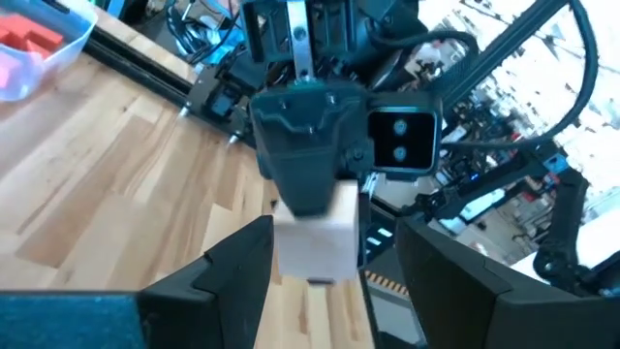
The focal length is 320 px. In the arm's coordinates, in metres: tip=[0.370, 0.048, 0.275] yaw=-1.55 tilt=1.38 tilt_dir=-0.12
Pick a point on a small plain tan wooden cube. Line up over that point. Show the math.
Small plain tan wooden cube: pixel (317, 243)
Where the gripper would land: (299, 270)
Error right in the image ≈ 0.001 m
Error up in the image ≈ 0.006 m
Image right, in the arm's axes = (cos(yaw), sin(yaw)) = (cos(-1.55), sin(-1.55)) = (0.021, -1.000)
Image up, in the arm's axes = (-sin(yaw), cos(yaw)) = (1.000, 0.021)
Move = error right · image right + error up · image up = 0.001 · (0.021, -1.000) + 0.006 · (1.000, 0.021) = (0.006, -0.001) m
Target = tip + move = (0.370, 0.048) + (0.006, -0.001) = (0.376, 0.047) m
Length of the move = √(0.006² + (-0.001)²) = 0.006 m
Lined up to begin with (within 0.02 m)? 0.006 < 0.02, so yes
